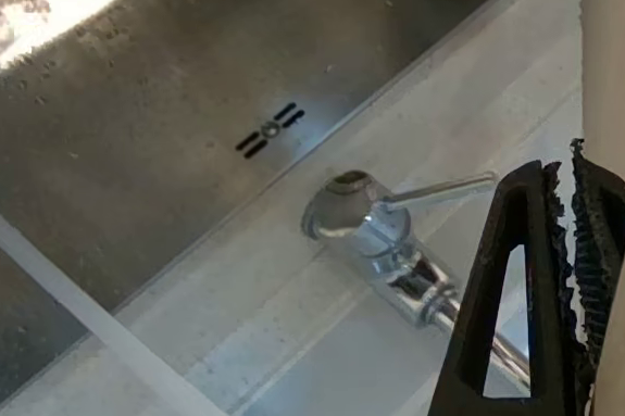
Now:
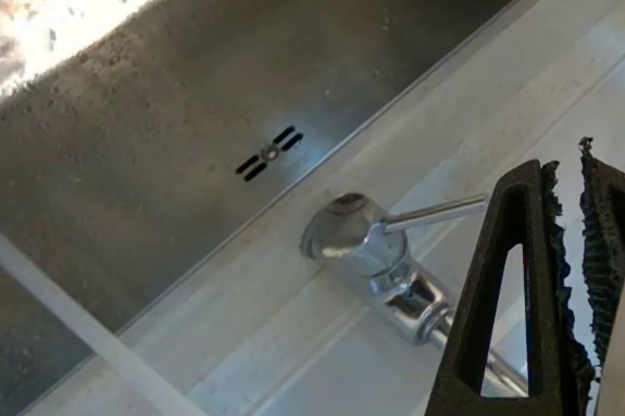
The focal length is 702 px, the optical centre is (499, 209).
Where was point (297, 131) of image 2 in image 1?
[298, 108]
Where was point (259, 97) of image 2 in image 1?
[259, 72]
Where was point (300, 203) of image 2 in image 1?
[301, 181]
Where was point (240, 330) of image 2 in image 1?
[240, 311]
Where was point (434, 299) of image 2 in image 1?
[437, 280]
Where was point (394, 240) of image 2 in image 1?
[397, 219]
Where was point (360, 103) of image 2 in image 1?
[363, 80]
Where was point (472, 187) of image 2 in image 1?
[478, 166]
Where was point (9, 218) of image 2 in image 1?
[4, 195]
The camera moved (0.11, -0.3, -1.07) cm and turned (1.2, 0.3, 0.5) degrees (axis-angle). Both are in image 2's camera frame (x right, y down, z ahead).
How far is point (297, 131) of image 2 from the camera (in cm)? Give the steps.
Same point in image 1: (298, 108)
Lens distortion: small
Corrected for the turn = (298, 108) rotated by (-1.2, -0.3, -0.5) degrees = (294, 125)
Parallax in y = 125 − 131 = -6 px, too small to triangulate
Depth by eye ≈ 49.0 cm
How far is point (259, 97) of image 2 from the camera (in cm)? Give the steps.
Same point in image 1: (259, 72)
Lens distortion: small
Corrected for the turn = (259, 72) rotated by (-1.2, -0.3, -0.5) degrees = (255, 89)
Parallax in y = 89 − 97 = -8 px, too small to triangulate
Depth by eye ≈ 50.1 cm
